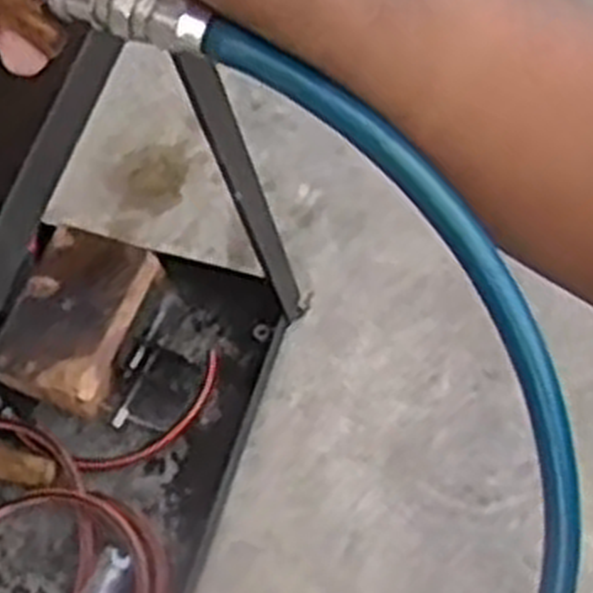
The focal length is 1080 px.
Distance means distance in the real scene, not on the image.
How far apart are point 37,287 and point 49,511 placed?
32.6 cm

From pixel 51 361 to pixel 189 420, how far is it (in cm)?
20.7

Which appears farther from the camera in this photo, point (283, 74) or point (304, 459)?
point (304, 459)

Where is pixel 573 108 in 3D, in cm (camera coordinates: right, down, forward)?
(8.8, -6.0, 33.8)

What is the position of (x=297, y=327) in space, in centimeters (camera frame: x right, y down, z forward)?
(0.3, 4.8, 165.0)

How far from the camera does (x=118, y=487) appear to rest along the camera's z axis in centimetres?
149.9

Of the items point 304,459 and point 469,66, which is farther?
point 304,459

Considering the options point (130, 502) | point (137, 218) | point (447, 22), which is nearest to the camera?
point (447, 22)

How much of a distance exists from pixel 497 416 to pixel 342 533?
11.33 inches

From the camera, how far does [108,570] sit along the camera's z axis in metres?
1.475

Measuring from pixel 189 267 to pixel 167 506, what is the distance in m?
0.352

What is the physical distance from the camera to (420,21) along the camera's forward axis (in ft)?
1.111

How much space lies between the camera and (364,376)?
163.3 cm

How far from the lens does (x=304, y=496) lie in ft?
5.173

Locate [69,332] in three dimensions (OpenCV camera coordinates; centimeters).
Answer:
(-31.8, 5.2, 157.7)

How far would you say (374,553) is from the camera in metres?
1.554

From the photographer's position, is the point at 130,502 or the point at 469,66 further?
the point at 130,502

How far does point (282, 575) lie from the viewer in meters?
1.533

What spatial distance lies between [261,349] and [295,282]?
0.388 ft

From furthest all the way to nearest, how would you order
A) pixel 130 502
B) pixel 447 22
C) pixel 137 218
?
pixel 137 218 > pixel 130 502 > pixel 447 22

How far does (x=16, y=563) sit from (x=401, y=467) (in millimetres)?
555

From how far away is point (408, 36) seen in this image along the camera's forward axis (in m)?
0.344

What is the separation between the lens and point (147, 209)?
1.786 meters
